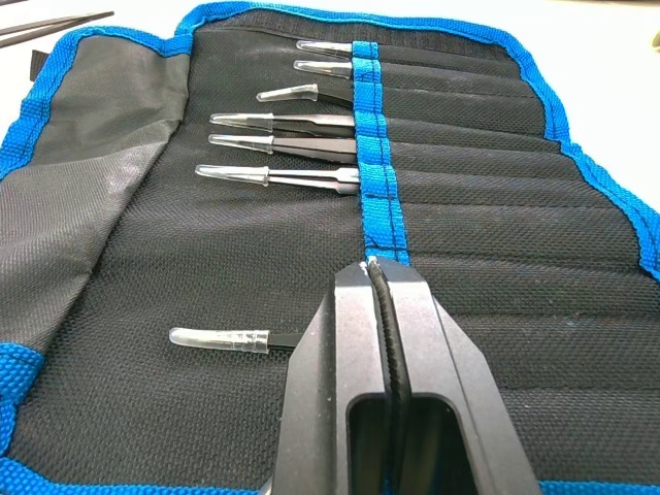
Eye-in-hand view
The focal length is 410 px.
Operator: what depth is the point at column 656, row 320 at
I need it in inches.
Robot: 4.6 in
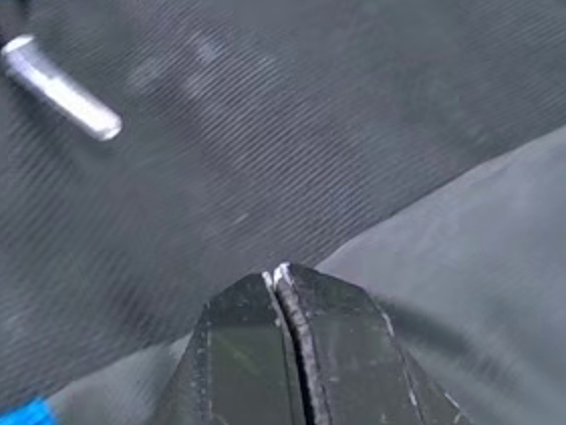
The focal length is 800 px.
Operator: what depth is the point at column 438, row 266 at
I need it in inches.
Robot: 4.6 in
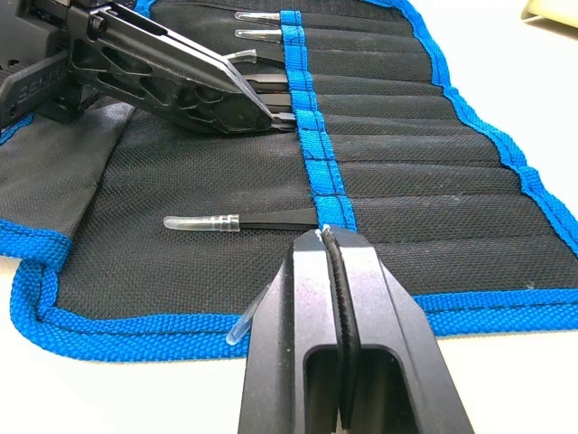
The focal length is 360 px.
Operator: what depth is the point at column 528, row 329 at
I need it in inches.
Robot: 4.1 in
